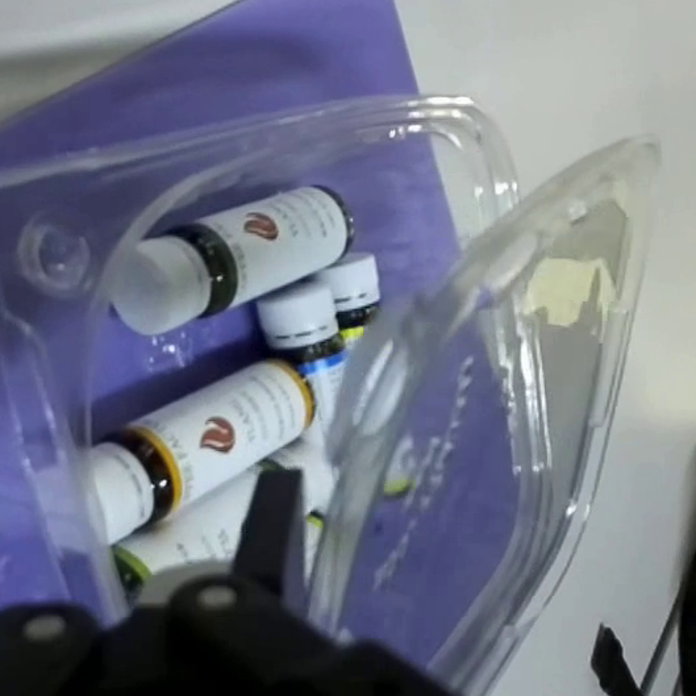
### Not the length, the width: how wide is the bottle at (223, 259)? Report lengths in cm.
2.3 cm.

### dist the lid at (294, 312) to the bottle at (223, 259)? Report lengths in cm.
3.8 cm.

